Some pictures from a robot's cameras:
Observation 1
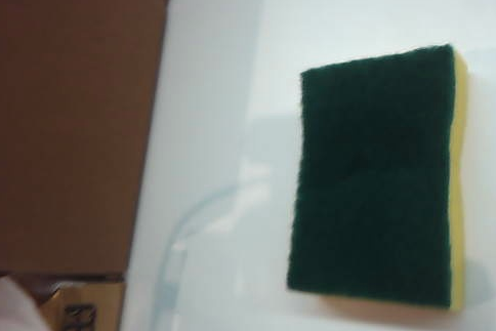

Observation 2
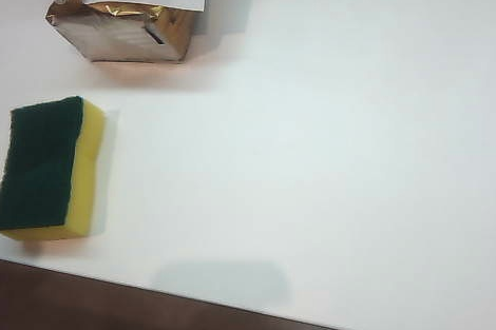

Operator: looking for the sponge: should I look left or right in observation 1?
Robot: right
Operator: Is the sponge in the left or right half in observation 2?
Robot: left
